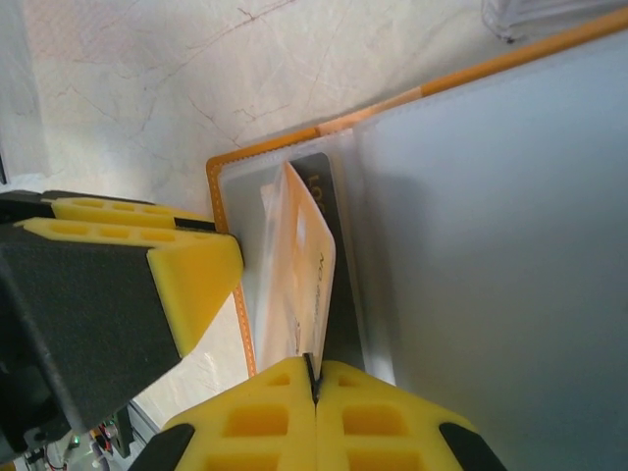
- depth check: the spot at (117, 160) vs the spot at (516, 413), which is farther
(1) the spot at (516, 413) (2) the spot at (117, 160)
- 2
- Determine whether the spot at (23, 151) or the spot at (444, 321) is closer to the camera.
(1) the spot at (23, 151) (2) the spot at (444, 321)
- 2
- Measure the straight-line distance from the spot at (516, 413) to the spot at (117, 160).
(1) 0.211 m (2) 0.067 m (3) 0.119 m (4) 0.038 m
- 1
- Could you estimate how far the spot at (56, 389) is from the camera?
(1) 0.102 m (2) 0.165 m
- 1
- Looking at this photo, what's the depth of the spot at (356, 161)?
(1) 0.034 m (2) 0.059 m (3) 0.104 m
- 3
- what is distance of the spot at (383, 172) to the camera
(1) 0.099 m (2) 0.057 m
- 1
